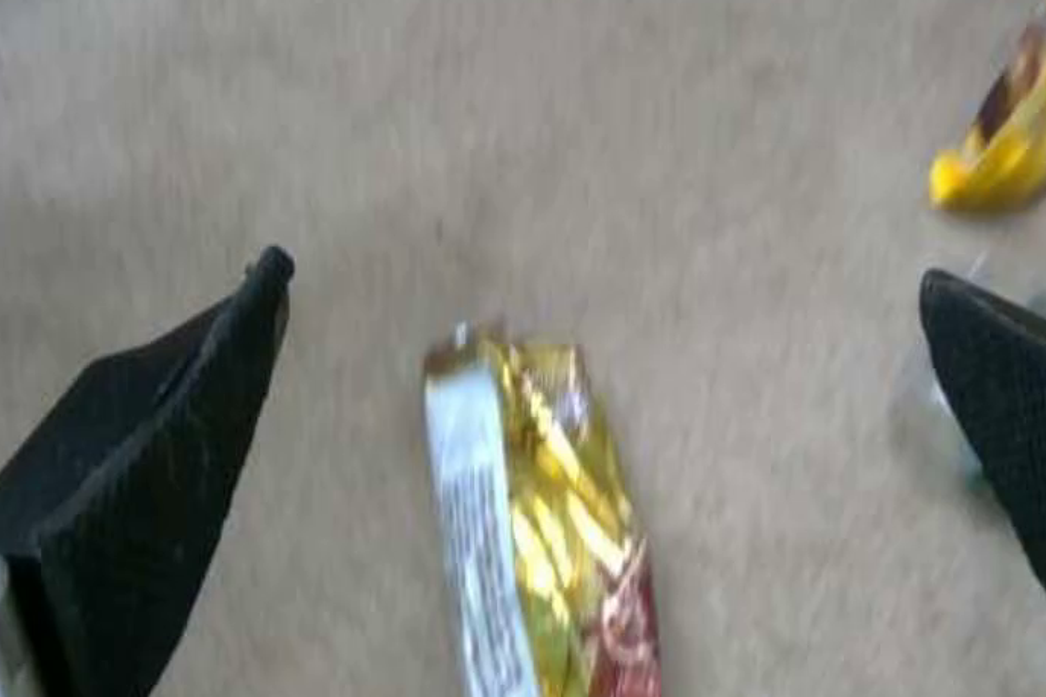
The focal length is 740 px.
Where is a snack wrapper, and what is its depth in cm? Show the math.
Pixel: (545, 551)
Opposite edges: (446, 569), (644, 538)
Size in pixels = sqrt((644 - 446)^2 + (569 - 538)^2) = 200 px
True size ≈ 6.6 cm
Depth = focal length * true size / size in pixels = 740 * 6.6 / 200 = 24.4 cm
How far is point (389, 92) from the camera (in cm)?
37.7
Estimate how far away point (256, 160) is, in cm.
34.4
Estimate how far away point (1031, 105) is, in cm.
36.3
